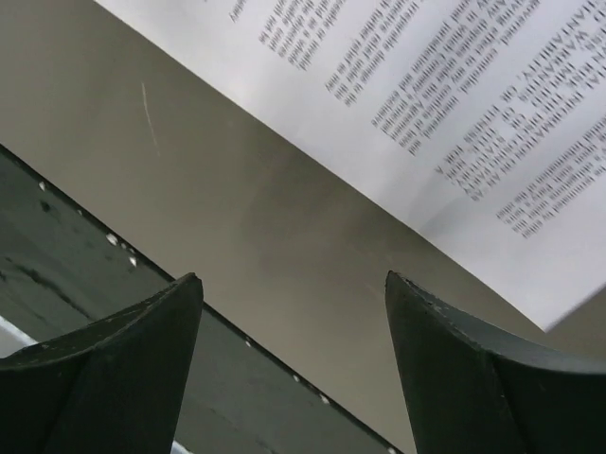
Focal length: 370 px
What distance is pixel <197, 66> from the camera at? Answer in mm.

147 millimeters

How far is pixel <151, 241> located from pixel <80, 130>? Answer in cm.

6.2 centimeters

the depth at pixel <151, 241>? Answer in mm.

192 millimeters

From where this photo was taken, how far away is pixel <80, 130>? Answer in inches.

6.8 inches

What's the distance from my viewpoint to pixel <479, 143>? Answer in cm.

13.5 centimeters

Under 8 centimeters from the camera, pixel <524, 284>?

nope

